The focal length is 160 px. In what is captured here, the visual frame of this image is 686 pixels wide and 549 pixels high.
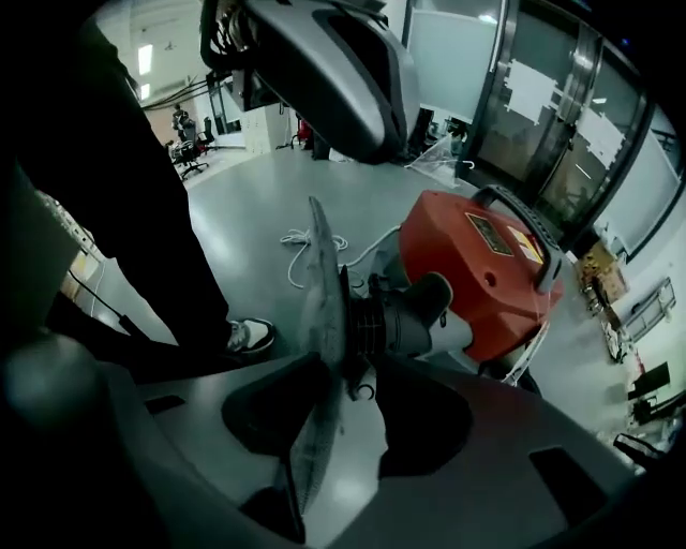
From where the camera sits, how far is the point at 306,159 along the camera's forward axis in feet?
4.781

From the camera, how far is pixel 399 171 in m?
1.376

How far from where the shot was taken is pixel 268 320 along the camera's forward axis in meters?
0.507

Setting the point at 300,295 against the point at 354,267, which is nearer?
the point at 300,295

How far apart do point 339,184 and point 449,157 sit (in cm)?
115.8

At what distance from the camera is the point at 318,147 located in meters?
1.344

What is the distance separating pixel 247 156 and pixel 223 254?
3.057m

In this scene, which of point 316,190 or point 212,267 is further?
point 316,190

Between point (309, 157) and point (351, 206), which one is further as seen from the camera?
point (309, 157)

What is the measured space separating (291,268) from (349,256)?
0.252 m

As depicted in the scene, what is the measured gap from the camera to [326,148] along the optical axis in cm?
136.0

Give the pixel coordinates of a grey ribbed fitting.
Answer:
[402, 321]

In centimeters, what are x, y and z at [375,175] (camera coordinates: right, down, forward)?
(27.1, -85.5, 125.6)

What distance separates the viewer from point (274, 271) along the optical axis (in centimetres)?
62.3

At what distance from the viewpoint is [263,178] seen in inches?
46.36

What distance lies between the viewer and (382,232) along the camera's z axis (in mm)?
805

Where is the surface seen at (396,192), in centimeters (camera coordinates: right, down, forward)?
(38.3, -60.5, 109.1)

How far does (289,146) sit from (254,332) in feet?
7.966
